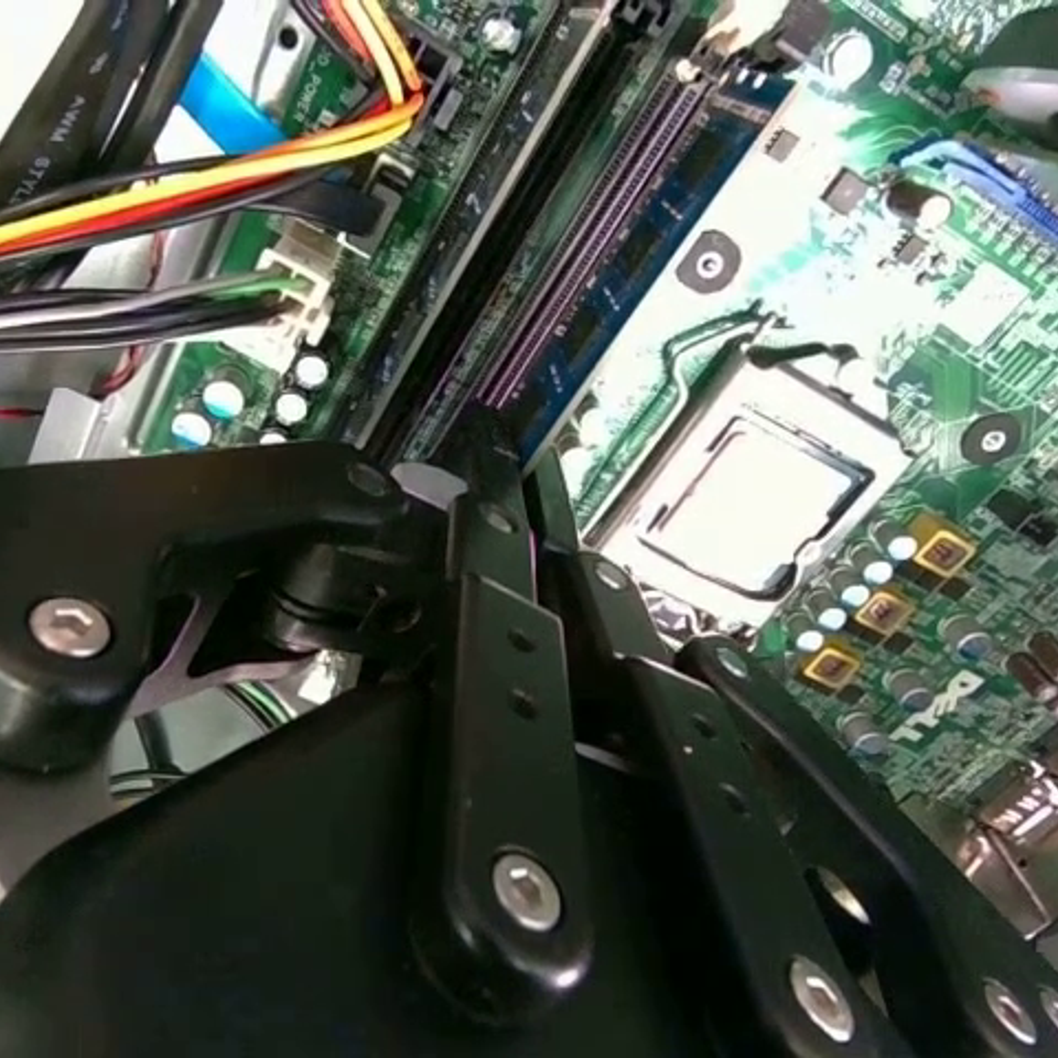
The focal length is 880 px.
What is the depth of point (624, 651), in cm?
11.2
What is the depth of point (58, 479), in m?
0.090
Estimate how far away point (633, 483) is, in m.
0.182
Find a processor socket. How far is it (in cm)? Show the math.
Location: (768, 472)
Edges: (677, 597), (830, 389)
Apparent size = √((830 - 677)² + (597 - 389)²) = 258 px
Physical size ≈ 5.4 cm
Depth = focal length · physical size / apparent size = 880 · 5.4 / 258 = 18.4 cm
